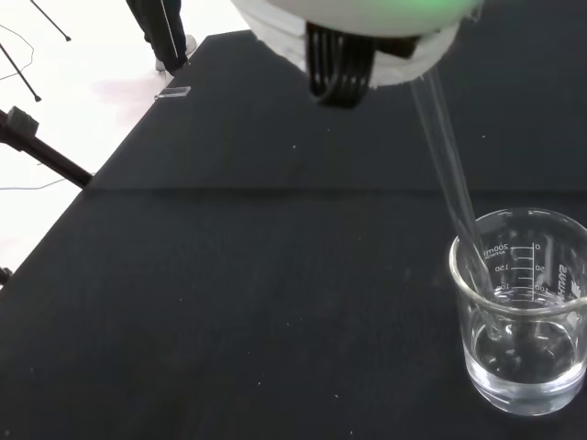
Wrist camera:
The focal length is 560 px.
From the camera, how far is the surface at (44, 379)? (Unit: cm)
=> 42.3 cm from the camera.
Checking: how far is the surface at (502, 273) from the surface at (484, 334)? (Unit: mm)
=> Looks like 47 mm.
